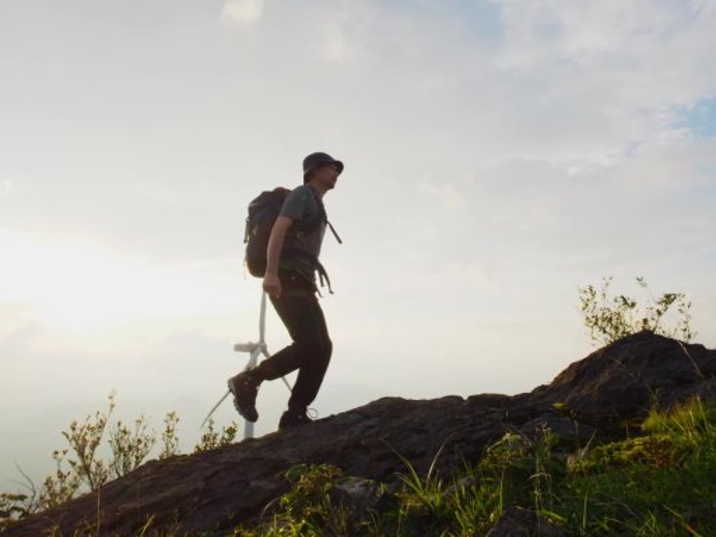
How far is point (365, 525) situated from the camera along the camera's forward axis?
147 inches

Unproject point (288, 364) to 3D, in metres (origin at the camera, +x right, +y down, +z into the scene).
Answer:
(-0.79, 1.09, 6.47)

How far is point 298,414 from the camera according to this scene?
6.65 metres

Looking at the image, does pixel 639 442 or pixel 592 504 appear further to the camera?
pixel 639 442

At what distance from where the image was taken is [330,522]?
3.73 metres

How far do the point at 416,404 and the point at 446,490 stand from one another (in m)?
2.46

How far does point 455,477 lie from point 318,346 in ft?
8.13

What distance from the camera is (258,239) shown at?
6754 mm

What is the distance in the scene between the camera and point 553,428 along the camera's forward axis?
5051 mm

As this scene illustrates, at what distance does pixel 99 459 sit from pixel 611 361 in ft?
25.4

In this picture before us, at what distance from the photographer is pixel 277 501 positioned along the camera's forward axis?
4525 mm

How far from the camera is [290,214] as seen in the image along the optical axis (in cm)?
641

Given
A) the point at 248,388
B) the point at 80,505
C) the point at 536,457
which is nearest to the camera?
the point at 536,457

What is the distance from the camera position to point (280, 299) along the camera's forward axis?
657 centimetres

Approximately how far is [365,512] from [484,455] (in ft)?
4.53

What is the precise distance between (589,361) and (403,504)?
161 inches

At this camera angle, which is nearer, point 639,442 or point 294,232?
point 639,442

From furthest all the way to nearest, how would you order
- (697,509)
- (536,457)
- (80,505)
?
(80,505) > (536,457) > (697,509)

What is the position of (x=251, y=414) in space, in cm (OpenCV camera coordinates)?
(-125, 171, 665)

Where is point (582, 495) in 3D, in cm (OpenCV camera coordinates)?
(141, 143, 351)

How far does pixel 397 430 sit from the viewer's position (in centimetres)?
558

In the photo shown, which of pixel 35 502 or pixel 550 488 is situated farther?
pixel 35 502

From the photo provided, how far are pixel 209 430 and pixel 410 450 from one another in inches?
236
